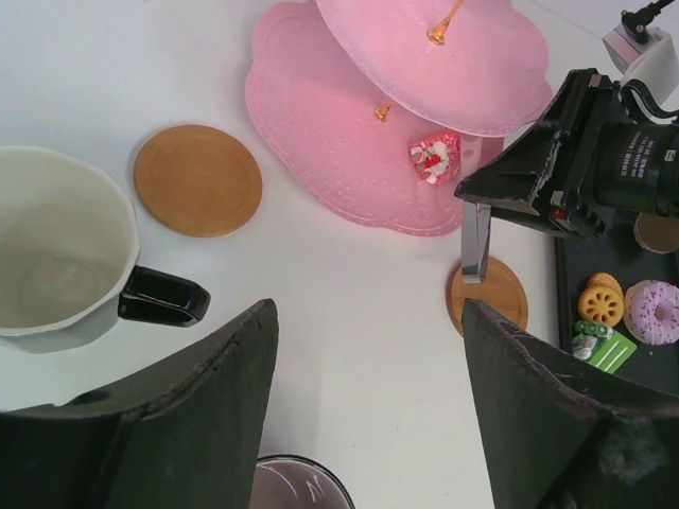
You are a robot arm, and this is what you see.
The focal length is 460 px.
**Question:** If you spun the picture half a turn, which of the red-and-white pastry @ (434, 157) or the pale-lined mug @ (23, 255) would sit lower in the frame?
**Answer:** The red-and-white pastry

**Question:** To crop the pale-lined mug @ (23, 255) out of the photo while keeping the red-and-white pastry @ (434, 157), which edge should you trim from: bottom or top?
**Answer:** Bottom

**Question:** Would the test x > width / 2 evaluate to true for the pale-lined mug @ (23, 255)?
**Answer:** No

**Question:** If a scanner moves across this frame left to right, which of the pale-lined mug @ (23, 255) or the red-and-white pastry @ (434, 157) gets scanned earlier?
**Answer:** The pale-lined mug

